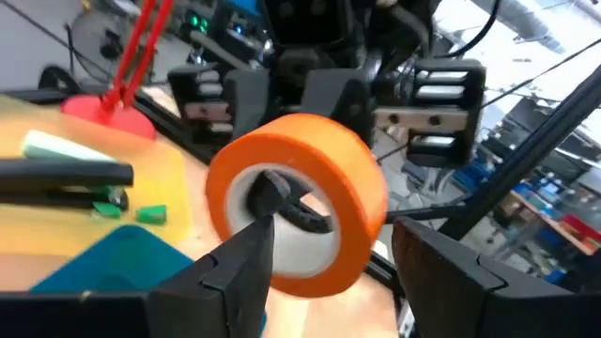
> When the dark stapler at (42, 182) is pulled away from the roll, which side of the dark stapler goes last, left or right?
Right
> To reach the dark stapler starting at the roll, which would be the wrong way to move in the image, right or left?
Right
